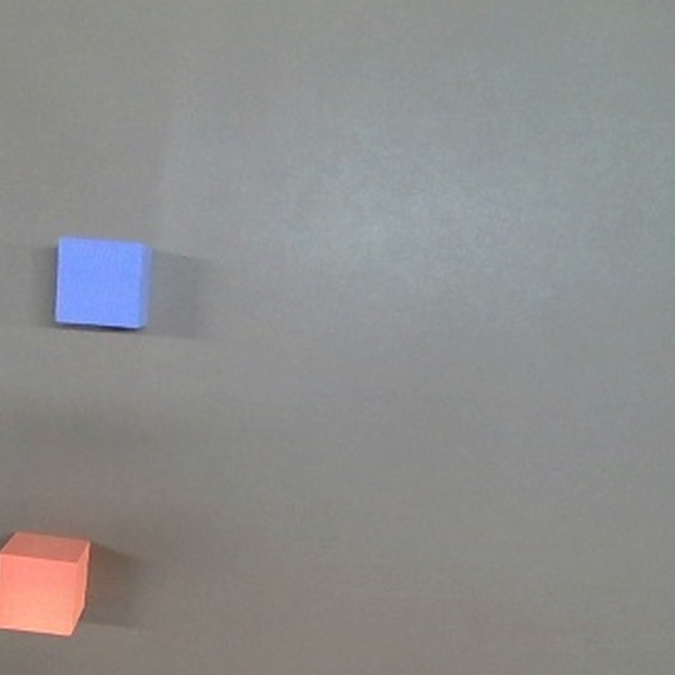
<question>Judging by the image, how wide do you think the blue block near x=100, y=271 is?</question>
<answer>6.5 centimeters.</answer>
<question>Distance from the orange block near x=39, y=568 to the blue block near x=100, y=271?</question>
<answer>22.9 centimeters.</answer>
<question>Estimate depth: the orange block near x=39, y=568.</question>
<answer>62.9 centimeters.</answer>
